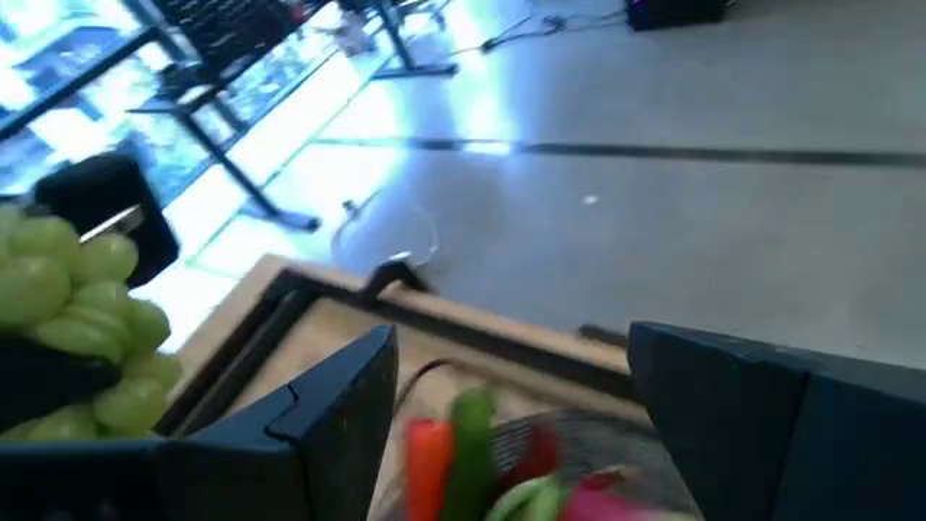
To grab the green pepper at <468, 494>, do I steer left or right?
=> left
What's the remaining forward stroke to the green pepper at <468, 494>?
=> 12.1 cm
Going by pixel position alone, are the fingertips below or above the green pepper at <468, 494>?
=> above
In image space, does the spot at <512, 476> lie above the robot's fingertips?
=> no
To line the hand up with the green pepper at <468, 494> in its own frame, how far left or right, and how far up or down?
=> 1.4 cm to the left / 17.7 cm down
